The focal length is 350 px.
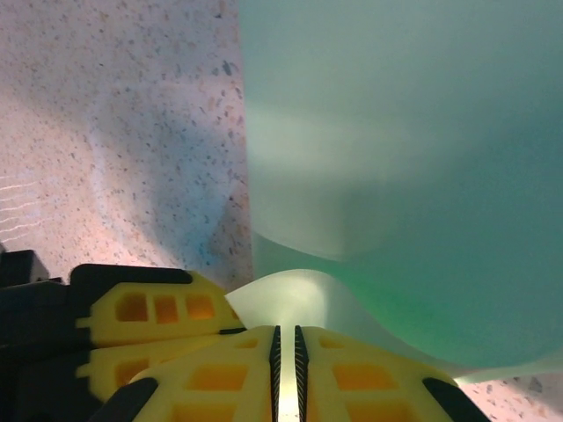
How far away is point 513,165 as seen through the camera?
0.071 metres

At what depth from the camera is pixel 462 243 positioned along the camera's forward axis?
0.269 feet

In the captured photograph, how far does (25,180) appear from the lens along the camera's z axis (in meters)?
0.303

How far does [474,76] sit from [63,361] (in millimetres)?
122

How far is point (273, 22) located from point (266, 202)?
0.182 ft

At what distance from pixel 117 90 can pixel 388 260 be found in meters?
0.146

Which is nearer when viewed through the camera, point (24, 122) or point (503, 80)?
point (503, 80)

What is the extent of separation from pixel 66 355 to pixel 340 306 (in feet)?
0.270

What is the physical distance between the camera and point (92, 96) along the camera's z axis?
18.0cm

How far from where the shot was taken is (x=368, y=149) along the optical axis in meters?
0.091

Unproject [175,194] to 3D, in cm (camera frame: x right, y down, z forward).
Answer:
(-4.8, -0.9, 15.5)

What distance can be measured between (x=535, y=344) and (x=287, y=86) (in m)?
0.091

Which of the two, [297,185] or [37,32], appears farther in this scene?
[37,32]

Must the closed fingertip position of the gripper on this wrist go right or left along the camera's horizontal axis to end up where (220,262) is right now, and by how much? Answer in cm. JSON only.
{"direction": "left", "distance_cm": 2.8}

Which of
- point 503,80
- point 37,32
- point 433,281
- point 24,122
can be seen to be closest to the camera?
point 503,80

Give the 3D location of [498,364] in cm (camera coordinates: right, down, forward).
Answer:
(5.4, 3.7, 8.5)

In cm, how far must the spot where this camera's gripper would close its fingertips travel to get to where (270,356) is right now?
2.1

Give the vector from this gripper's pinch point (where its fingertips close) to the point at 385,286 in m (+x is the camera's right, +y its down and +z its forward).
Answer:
(0.028, -0.014, 0.006)

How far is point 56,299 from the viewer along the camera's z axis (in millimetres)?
99

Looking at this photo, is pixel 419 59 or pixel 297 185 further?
pixel 297 185

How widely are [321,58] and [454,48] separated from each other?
0.033 meters

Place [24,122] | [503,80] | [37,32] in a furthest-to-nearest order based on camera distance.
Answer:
[24,122] → [37,32] → [503,80]

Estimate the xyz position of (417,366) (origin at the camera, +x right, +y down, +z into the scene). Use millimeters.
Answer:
(26, 29, 66)

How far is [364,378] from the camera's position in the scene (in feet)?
0.227

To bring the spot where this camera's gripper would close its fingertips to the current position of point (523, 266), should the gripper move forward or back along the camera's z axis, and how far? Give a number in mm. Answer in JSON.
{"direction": "back", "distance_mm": 18}

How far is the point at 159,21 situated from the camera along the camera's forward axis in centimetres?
12.9

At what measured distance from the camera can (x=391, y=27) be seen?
3.10 inches
